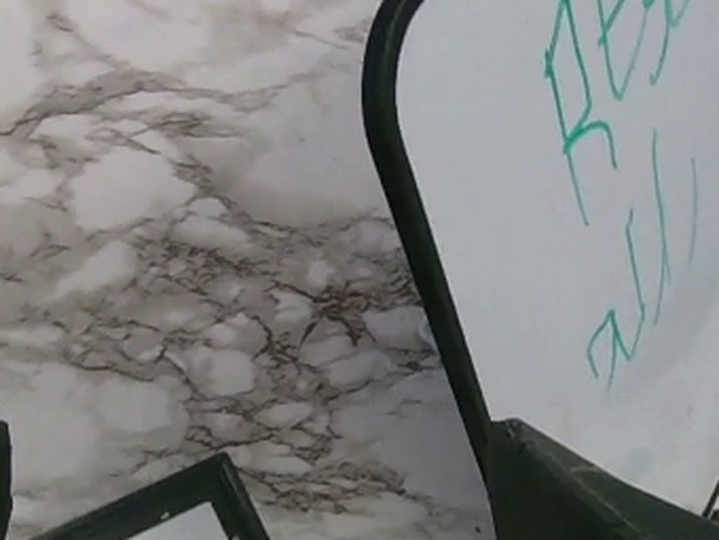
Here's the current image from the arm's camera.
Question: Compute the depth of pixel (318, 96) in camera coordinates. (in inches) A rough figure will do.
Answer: Around 18 inches

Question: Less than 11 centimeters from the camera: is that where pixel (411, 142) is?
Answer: Nope

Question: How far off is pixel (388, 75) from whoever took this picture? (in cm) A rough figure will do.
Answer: Around 17 centimeters

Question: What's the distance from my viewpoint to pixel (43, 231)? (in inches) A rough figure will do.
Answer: Around 14 inches

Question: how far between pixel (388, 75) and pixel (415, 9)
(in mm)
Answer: Around 15 millimeters

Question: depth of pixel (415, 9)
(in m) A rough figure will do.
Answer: Around 0.17 meters

